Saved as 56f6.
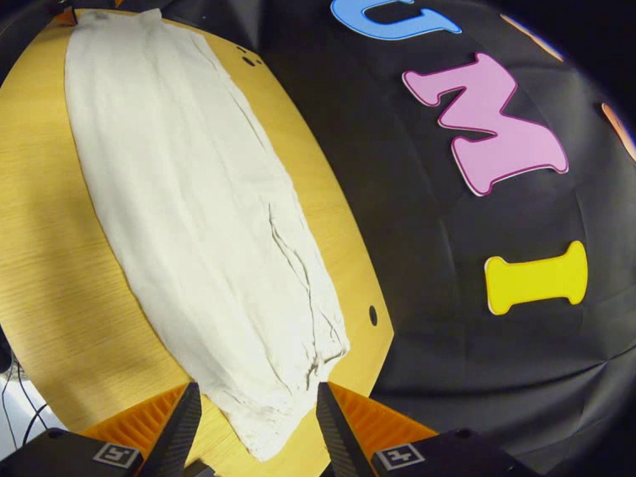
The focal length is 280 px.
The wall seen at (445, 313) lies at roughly 26.4 in from the camera.
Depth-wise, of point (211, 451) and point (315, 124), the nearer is point (211, 451).
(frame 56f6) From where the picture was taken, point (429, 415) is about 22.8 in away.
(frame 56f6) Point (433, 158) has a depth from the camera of 22.1 in.
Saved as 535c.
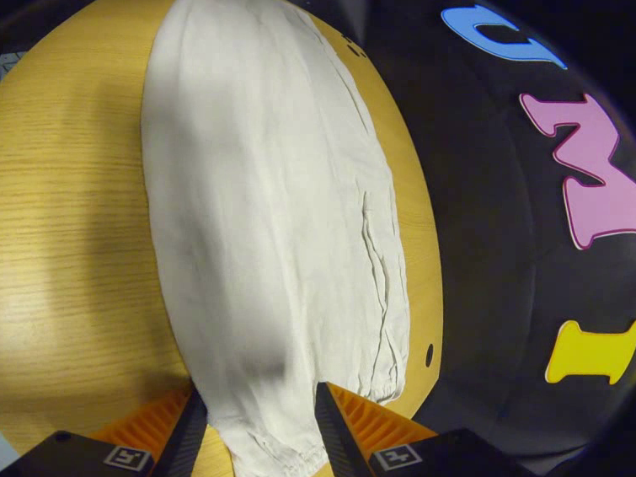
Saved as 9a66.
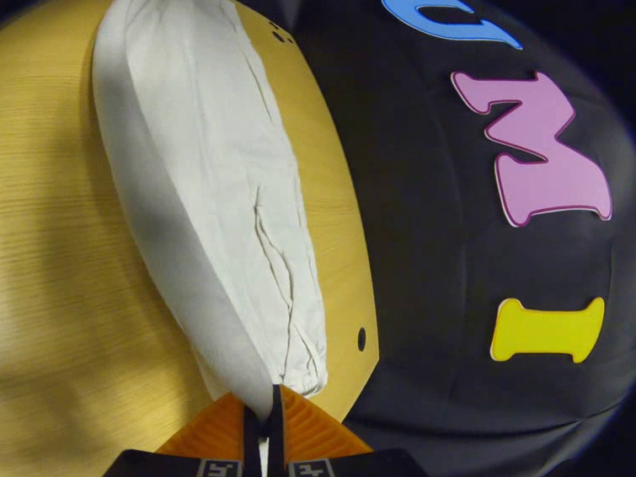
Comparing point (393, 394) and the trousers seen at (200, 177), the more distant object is point (393, 394).
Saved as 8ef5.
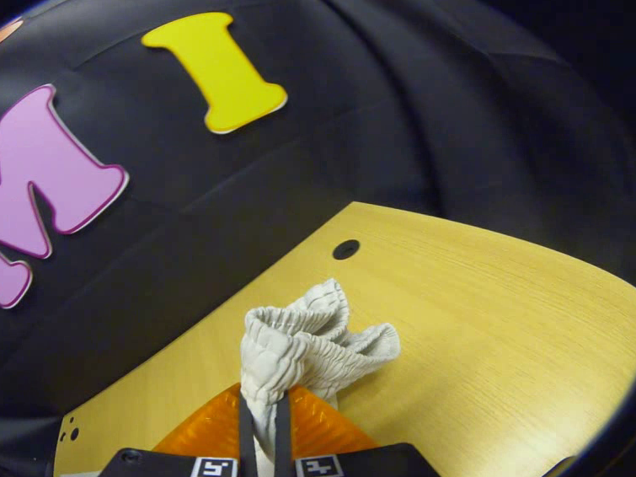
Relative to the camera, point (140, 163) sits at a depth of 14.2 in.
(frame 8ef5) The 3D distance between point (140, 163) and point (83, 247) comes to 7.7 in.
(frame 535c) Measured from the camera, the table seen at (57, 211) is 3.2 in away.
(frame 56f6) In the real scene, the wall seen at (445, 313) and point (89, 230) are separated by 30.9 in, point to point.
